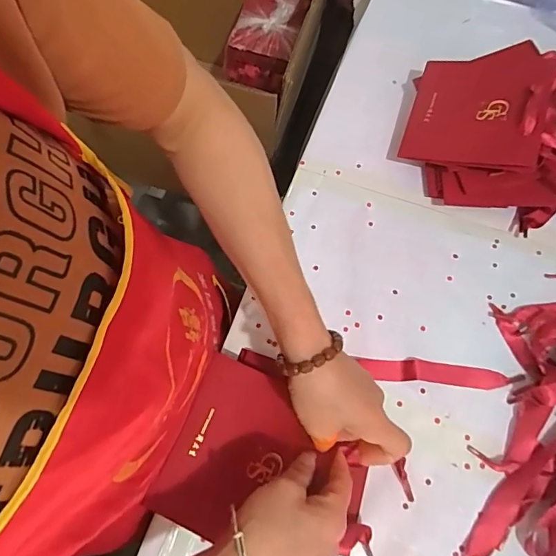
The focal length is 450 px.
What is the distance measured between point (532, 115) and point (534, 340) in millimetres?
238

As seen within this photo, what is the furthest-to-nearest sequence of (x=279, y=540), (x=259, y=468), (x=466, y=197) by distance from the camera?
1. (x=466, y=197)
2. (x=259, y=468)
3. (x=279, y=540)

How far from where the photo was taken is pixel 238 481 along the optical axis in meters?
0.395

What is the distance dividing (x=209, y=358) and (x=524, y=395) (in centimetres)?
30.7

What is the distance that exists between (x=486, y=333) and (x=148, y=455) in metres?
0.355

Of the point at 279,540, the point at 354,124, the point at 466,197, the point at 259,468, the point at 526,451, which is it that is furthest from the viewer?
the point at 354,124

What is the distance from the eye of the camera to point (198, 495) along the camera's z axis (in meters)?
0.391

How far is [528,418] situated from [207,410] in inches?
12.22

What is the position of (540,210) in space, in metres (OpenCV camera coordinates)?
(0.305, -0.080, 0.530)

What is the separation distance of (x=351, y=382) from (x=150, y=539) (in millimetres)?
236

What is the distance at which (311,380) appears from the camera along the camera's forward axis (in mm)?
317

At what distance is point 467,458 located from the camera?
1.467 ft

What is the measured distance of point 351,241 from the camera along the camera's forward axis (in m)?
0.511

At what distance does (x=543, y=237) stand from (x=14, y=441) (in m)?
0.551

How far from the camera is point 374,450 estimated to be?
362 millimetres

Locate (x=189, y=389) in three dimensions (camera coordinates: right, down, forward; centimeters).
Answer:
(-7.6, 9.3, 38.8)

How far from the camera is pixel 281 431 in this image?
1.334 feet

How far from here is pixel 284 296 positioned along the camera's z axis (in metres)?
0.321

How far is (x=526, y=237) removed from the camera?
0.522 metres

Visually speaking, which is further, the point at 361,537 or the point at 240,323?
the point at 240,323

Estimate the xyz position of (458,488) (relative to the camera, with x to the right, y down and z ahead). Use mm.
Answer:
(166, 193, 438)

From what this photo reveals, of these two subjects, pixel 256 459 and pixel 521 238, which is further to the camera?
pixel 521 238

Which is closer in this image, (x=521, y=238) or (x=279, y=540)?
(x=279, y=540)
